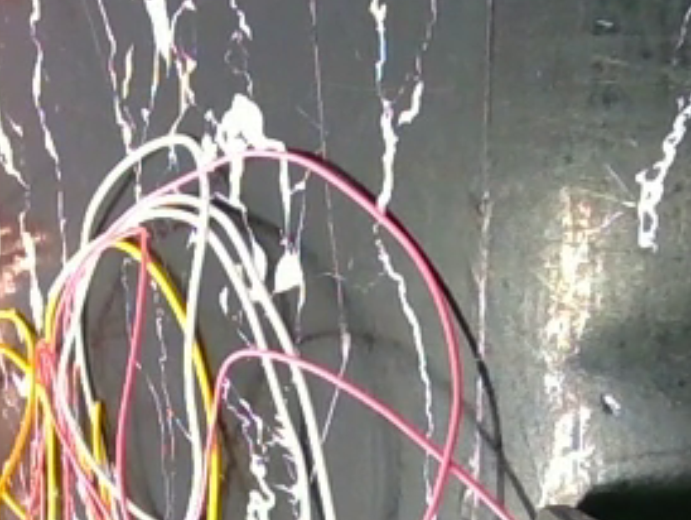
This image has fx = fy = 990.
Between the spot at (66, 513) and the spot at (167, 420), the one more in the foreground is the spot at (167, 420).
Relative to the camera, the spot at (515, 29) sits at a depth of 146 millimeters.
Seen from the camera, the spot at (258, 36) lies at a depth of 190 millimeters.
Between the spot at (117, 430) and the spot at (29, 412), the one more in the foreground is the spot at (117, 430).
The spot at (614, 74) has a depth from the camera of 135 millimeters.
